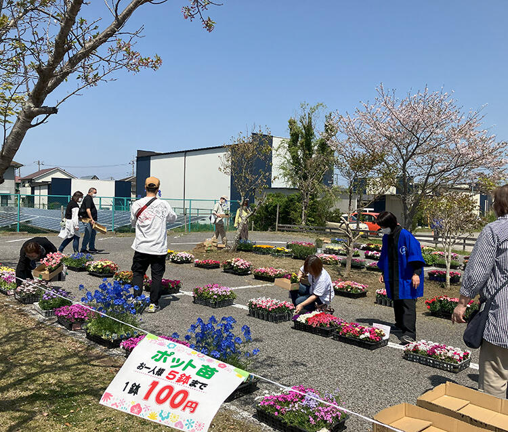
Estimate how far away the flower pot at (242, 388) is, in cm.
440.2
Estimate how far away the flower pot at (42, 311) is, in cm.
691.4
